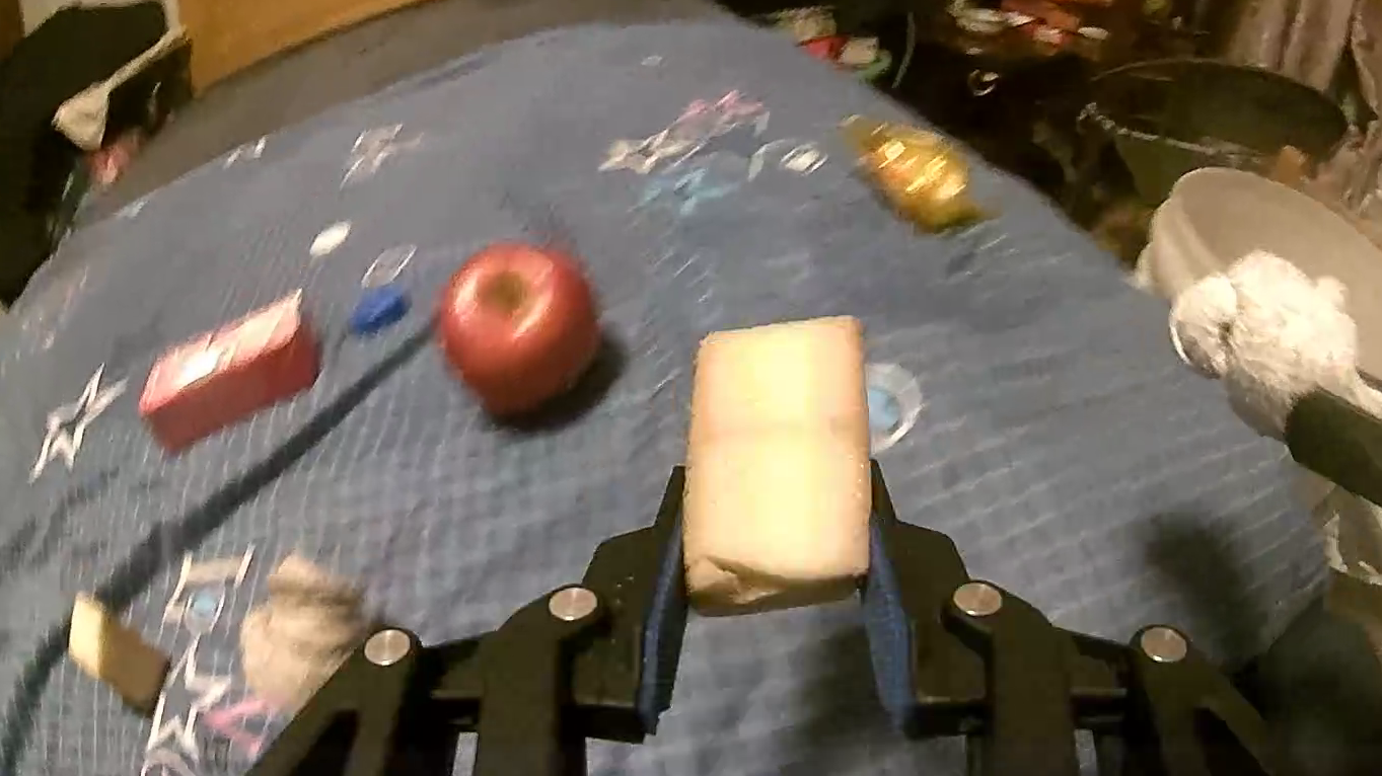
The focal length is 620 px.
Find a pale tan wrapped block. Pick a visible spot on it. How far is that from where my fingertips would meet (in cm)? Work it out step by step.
Where the fingertips would meet: pixel (776, 498), depth ≈ 13.1 cm
Pale tan wrapped block: pixel (780, 448), depth ≈ 10.6 cm
Forward = object depth - fingertip depth = 10.6 - 13.1 = -2.5 cm
Right of the fingertips ≈ 0.1 cm
Down from the fingertips ≈ -1.5 cm
Distance = √(forward² + right² + down²) = √((-2.5)² + 0.1² + (-1.5)²) = 2.9 cm
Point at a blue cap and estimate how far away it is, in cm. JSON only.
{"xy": [377, 311], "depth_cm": 32.5}
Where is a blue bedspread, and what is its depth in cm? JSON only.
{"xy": [1026, 478], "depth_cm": 22.6}
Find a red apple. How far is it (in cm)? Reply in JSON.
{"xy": [519, 326], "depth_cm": 24.3}
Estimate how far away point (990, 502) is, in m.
0.221
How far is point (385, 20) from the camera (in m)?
1.250
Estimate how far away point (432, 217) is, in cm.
43.0
